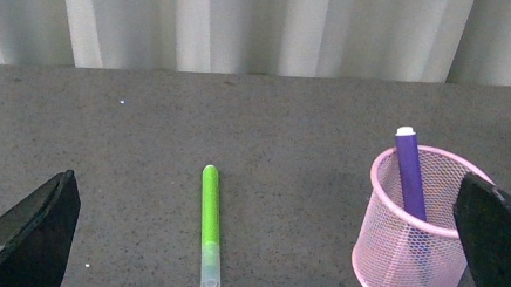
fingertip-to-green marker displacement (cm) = 1.7 to the left, 23.5 down, 25.8 forward
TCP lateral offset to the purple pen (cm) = 13.2 to the right
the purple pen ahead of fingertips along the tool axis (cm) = 21.0
